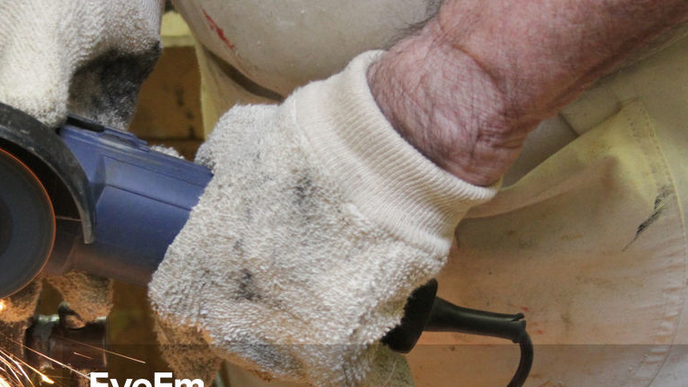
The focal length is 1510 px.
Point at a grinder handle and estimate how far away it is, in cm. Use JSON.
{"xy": [125, 203], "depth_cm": 82.3}
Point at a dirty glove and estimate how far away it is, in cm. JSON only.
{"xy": [309, 243], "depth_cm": 81.2}
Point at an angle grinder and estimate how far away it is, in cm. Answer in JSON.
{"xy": [67, 217], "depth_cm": 82.5}
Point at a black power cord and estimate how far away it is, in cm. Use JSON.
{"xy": [405, 343], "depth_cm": 86.0}
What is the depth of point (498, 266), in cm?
92.0
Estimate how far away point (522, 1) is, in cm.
76.4
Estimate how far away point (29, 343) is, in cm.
95.5
